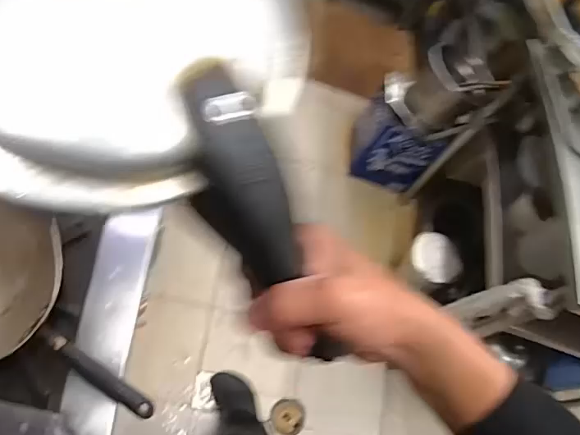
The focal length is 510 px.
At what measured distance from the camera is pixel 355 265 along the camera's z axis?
0.309m

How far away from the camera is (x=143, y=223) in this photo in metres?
0.731

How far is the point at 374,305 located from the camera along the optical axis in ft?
0.954

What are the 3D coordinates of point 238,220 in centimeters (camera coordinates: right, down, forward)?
(-2.9, 0.2, 28.6)

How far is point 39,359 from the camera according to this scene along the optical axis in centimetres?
59.8

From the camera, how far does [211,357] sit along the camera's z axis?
142.9 cm

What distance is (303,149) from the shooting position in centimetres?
166.6

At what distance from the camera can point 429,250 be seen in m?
1.532

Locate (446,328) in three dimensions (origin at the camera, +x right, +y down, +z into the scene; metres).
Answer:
(0.103, 0.068, 0.314)

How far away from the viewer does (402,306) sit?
0.303 meters

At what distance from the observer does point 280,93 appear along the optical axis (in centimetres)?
32.3
